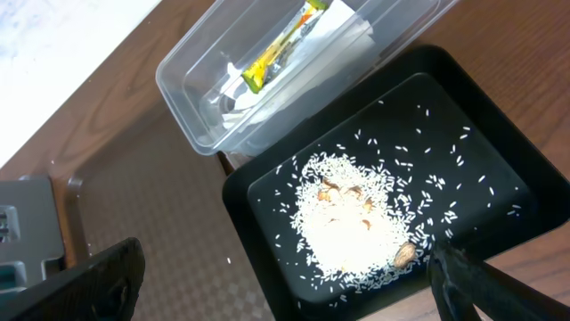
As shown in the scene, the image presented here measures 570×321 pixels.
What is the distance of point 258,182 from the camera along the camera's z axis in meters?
0.359

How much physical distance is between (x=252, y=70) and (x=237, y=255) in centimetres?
22.6

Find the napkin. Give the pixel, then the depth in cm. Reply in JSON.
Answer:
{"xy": [303, 70], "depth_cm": 26.2}

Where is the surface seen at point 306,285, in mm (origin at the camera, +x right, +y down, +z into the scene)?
(27, 138, 315)

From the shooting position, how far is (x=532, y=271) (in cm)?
24.3

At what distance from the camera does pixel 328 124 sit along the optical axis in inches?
12.75

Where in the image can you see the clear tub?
(179, 79)

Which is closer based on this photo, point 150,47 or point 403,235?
point 403,235

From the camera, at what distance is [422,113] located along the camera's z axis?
0.974 ft

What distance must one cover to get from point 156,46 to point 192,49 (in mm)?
203

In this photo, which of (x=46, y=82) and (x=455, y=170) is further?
(x=46, y=82)

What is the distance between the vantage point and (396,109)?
30.8 centimetres

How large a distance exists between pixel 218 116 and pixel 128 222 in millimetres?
225

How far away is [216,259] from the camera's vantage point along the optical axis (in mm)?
363

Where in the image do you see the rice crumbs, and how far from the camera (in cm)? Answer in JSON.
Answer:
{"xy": [343, 223], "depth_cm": 30.9}

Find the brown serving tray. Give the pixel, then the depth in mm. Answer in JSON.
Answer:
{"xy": [152, 205], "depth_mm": 420}

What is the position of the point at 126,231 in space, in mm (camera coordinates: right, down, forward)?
(-234, 109, 432)

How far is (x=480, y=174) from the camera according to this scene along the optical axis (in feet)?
0.879

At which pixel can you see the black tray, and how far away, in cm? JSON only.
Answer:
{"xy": [481, 115], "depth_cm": 26.7}

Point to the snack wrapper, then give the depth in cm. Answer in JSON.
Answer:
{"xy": [280, 45], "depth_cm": 34.4}

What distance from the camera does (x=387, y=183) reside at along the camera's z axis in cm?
29.8

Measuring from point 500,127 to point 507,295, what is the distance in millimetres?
243

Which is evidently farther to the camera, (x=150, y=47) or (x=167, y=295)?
(x=150, y=47)
